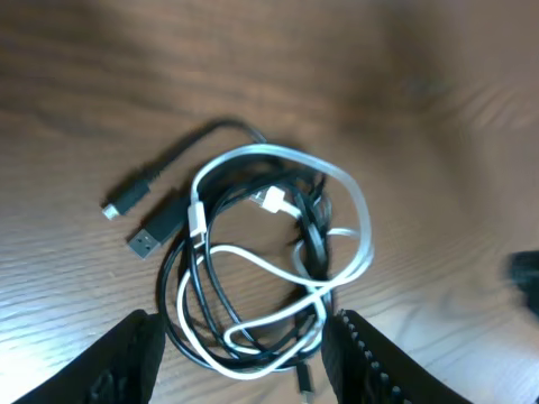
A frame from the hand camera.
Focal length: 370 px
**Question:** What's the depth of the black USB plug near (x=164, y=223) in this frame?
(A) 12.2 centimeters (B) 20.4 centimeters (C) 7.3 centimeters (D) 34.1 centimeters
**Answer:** (B)

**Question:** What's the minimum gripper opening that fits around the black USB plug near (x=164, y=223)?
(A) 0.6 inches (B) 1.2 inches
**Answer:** (A)

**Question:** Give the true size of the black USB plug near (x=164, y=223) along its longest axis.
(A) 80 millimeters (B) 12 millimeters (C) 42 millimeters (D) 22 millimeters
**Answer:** (C)

